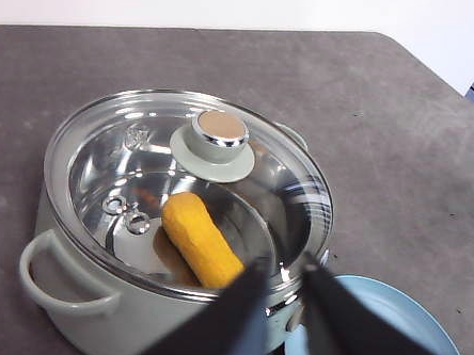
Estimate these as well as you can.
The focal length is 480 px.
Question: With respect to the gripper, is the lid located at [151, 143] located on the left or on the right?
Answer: left

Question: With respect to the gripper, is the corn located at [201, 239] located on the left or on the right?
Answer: left

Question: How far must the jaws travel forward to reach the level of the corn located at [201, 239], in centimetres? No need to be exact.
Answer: 27

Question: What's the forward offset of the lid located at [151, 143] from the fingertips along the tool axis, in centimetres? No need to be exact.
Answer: 32

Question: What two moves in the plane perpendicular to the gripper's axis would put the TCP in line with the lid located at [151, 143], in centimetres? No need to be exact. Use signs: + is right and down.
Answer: (-13, 6)

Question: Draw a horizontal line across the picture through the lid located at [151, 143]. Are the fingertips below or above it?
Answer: below

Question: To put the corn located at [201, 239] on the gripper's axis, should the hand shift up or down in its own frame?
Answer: down

